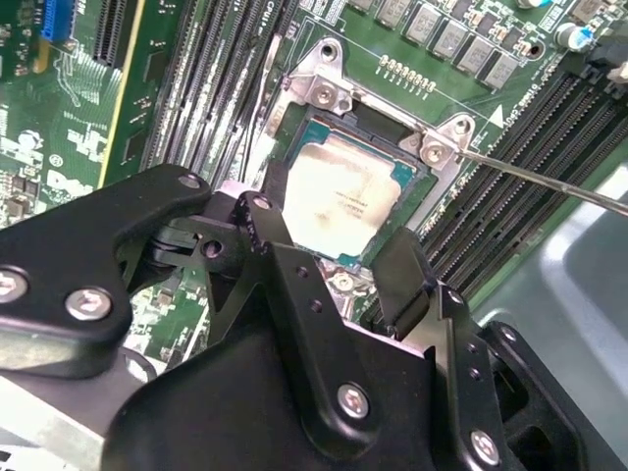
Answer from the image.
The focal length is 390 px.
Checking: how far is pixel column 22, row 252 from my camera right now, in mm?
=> 63 mm.
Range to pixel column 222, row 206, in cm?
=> 11.2 cm.
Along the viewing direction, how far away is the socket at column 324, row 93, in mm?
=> 138 mm.
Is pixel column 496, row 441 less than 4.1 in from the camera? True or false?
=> True.
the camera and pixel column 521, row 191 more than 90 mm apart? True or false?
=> True.
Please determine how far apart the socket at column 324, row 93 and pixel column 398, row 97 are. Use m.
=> 0.028 m.
